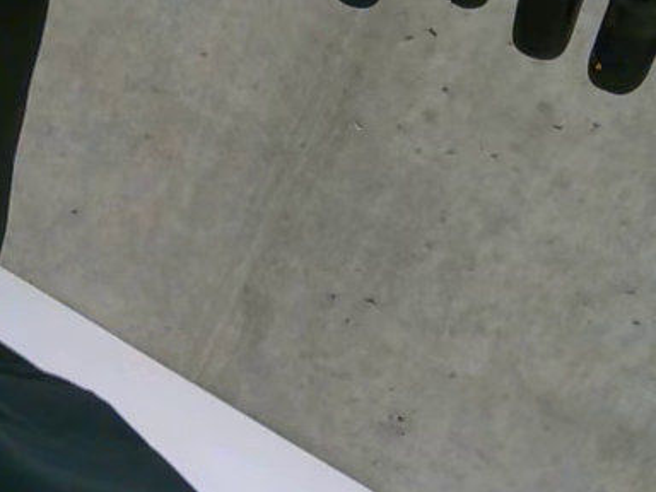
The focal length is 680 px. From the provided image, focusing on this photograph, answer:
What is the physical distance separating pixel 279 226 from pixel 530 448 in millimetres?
321

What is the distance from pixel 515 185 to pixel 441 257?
0.311ft

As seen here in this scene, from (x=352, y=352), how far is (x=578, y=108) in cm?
31.1

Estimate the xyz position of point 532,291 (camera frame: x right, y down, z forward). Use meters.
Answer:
(0.187, 0.041, 0.616)

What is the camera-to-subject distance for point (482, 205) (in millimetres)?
625

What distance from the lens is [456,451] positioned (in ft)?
2.107

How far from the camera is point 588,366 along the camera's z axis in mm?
605

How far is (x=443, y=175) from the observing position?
635 millimetres

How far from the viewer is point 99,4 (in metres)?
0.733

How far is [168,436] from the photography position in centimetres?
60.1

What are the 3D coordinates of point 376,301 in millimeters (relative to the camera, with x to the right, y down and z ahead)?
(48, 54, 658)

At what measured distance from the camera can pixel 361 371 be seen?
26.19 inches

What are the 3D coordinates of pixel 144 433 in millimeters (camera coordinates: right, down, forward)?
(-160, 163, 589)

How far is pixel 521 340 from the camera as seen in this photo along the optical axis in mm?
620

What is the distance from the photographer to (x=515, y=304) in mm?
621

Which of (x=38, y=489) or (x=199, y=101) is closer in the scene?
(x=38, y=489)

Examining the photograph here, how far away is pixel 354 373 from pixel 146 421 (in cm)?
20.1

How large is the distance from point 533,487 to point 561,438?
54mm

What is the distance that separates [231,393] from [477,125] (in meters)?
0.367

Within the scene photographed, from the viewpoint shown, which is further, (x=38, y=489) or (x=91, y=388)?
(x=91, y=388)

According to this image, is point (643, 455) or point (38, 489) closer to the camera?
point (38, 489)
